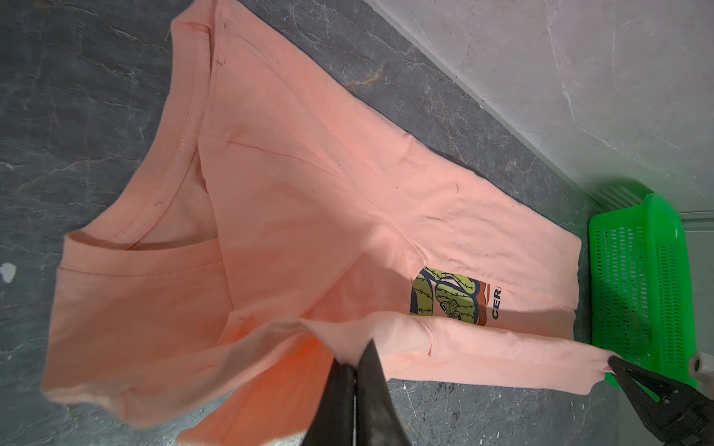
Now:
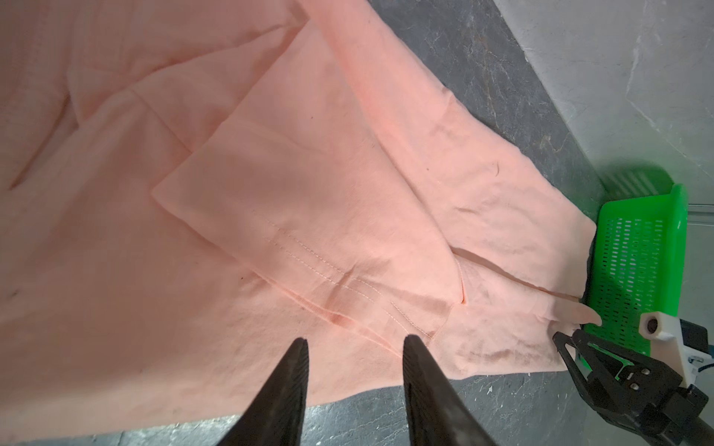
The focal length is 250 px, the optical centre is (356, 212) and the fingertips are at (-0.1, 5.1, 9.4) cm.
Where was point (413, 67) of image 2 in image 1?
[379, 122]
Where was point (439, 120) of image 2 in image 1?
[403, 154]
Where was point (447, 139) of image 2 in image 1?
[411, 166]
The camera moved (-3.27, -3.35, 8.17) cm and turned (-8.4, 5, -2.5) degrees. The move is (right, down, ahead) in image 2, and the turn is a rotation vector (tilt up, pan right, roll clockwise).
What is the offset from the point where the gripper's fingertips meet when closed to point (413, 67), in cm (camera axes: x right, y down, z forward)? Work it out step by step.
Same point in image 1: (379, 122)
Lens distortion: small
Corrected for the turn = (379, 122) rotated by (8.4, -5, 2.5) degrees = (363, 79)
Shift in x = 363 - 413 = -50 px
Pixels from centre = 363 - 356 = 7 px
Depth = (focal length × move right - pixels from centre × move ahead) / shift = (250 × (-3.27) - 7 × 8.17) / (-50) = (-817.5 - 57.19) / (-50) = -874.69 / (-50) = 17.5 cm
Right of the camera ≈ 4.0 cm
Down from the camera ≈ -9.5 cm
Offset = (right, down, depth) - fingertips = (4.0, -9.5, 17.5) - (-0.1, 5.1, 9.4) = (4.1, -14.6, 8.1) cm
Between the fingers? no
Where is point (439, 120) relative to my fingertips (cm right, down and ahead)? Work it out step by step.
Same point in image 1: (403, 154)
Lens distortion: small
Corrected for the turn = (403, 154) rotated by (8.4, -5, 2.5) degrees = (386, 117)
Shift in x = 386 - 439 = -53 px
Pixels from centre = 386 - 356 = 30 px
Depth = (focal length × move right - pixels from centre × move ahead) / shift = (250 × (-3.27) - 30 × 8.17) / (-53) = (-817.5 - 245.1) / (-53) = -1062.6 / (-53) = 20.0 cm
Right of the camera ≈ 6.6 cm
Down from the camera ≈ -6.9 cm
Offset = (right, down, depth) - fingertips = (6.6, -6.9, 20.0) - (-0.1, 5.1, 9.4) = (6.7, -12.0, 10.6) cm
Between the fingers? no
